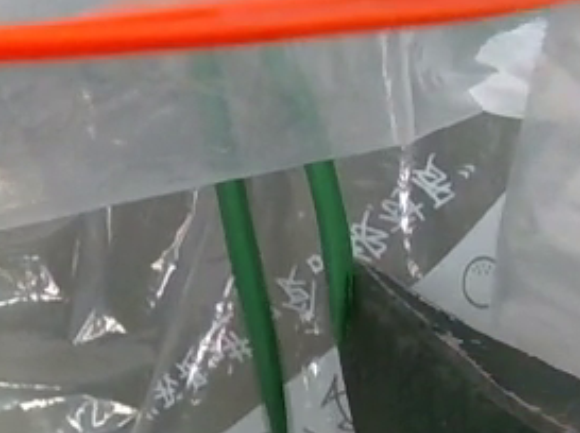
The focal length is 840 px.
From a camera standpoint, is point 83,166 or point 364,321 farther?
point 83,166

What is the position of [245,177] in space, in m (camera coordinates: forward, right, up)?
(0.185, -0.010, 0.009)

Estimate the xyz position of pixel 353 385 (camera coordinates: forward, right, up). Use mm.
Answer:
(144, 10, -28)

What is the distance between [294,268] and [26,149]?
6.7 centimetres

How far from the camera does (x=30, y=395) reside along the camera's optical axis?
0.187m

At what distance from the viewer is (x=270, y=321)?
183 mm

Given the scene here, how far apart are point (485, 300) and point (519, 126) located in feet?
0.120

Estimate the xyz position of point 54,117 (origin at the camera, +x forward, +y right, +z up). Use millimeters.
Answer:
(186, -54, 23)

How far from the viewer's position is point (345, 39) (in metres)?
0.182

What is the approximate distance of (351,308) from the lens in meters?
0.146

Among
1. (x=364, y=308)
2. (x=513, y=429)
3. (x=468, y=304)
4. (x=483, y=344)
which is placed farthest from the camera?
(x=468, y=304)

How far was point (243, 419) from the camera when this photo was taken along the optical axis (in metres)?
0.183

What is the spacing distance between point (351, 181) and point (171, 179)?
0.130ft

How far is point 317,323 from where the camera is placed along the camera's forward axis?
7.20 inches

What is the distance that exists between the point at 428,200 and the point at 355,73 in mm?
31

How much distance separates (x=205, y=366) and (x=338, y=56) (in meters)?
0.073

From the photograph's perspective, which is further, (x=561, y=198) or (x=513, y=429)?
(x=561, y=198)

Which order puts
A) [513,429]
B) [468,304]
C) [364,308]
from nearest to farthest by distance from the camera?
[513,429] → [364,308] → [468,304]

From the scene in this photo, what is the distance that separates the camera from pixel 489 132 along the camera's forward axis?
7.13 inches

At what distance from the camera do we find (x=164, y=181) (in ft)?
0.611

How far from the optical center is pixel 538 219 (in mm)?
178

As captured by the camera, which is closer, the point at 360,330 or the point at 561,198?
the point at 360,330
